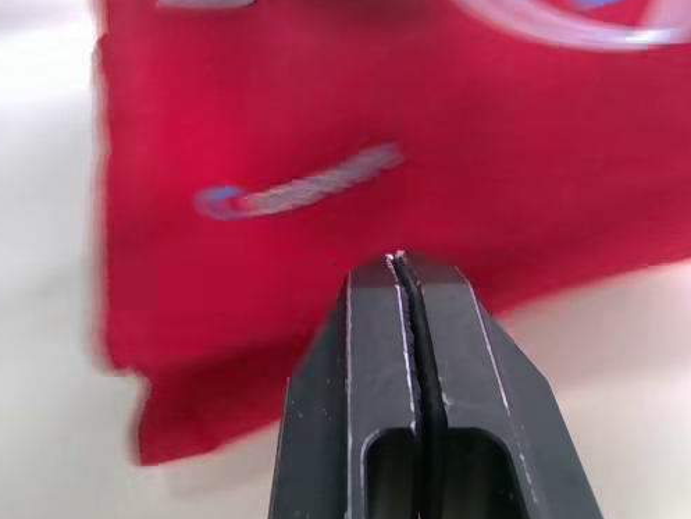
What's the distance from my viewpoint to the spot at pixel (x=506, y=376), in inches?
Roughly 2.5 inches
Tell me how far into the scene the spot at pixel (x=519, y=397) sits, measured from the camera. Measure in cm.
Roughly 6.2 centimetres
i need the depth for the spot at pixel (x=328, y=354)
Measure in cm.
Roughly 6.6 centimetres
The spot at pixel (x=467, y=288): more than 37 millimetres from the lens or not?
Yes
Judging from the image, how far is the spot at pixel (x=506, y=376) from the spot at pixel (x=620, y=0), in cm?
Roughly 12.2 centimetres
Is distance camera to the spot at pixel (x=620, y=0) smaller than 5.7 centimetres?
No
